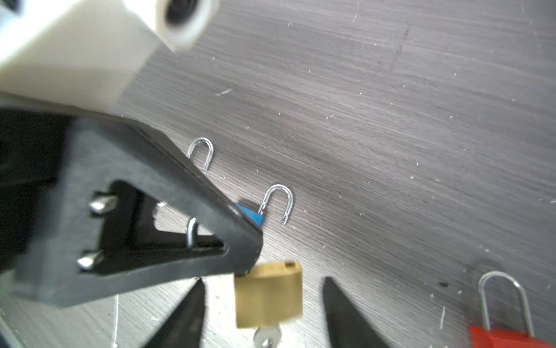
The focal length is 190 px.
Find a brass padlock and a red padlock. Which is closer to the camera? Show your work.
Brass padlock: pixel (269, 289), depth ≈ 9.1 cm
Red padlock: pixel (485, 337), depth ≈ 14.5 cm
Comparison: 9.1 < 14.5
Closer to the camera: brass padlock
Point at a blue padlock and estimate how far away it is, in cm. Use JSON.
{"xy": [279, 186], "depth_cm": 21.1}
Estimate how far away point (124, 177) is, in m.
0.068
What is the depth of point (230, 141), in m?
0.242
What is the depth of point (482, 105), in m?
0.196
